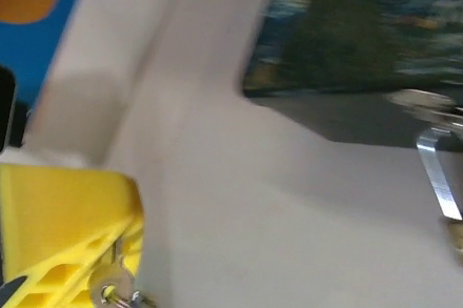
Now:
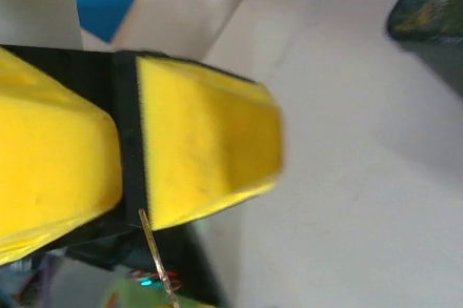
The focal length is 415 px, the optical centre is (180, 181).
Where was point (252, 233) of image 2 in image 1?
[181, 290]
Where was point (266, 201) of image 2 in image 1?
[189, 256]
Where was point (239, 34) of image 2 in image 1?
[145, 104]
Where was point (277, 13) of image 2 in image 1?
[174, 81]
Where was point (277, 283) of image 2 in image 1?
out of view
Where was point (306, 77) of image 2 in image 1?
[205, 134]
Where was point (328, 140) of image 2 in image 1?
[231, 189]
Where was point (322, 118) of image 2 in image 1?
[223, 169]
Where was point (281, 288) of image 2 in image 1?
out of view
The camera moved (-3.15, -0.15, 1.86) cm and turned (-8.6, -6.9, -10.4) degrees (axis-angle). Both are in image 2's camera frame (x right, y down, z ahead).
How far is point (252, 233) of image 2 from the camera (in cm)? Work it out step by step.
In image 1: (181, 290)
Lens distortion: small
Corrected for the turn = (181, 290) rotated by (8.6, 6.9, 10.4) degrees = (217, 229)
Parallax in x = 217 - 252 = -35 px
Pixels from centre = 217 - 180 = 37 px
Depth = (focal length · move right - pixels from centre · move ahead) / parallax = (415 · (-3.15) - 37 · 1.86) / (-35) = (-1307.25 - 68.82) / (-35) = -1376.07 / (-35) = 39.3 cm
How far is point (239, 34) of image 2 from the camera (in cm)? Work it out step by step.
In image 1: (145, 104)
Lens distortion: small
Corrected for the turn = (145, 104) rotated by (8.6, 6.9, 10.4) degrees = (215, 37)
Parallax in x = 215 - 239 = -24 px
Pixels from centre = 215 - 180 = 35 px
Depth = (focal length · move right - pixels from centre · move ahead) / parallax = (415 · (-3.15) - 35 · 1.86) / (-24) = (-1307.25 - 65.1) / (-24) = -1372.35 / (-24) = 57.2 cm
